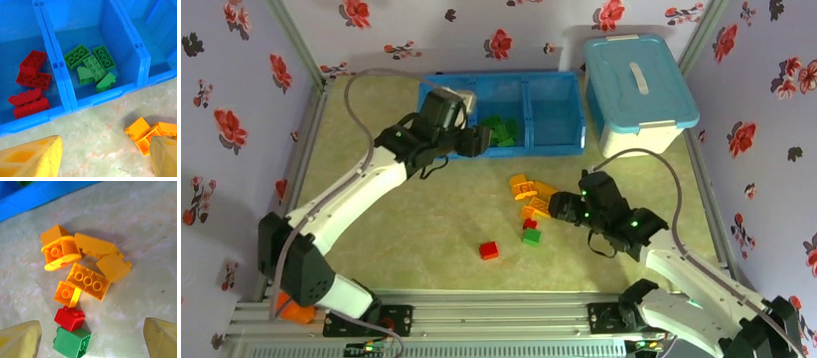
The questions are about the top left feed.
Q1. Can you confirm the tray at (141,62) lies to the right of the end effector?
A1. yep

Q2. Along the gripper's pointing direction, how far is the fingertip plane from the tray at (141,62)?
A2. 0.189 m in the pointing direction.

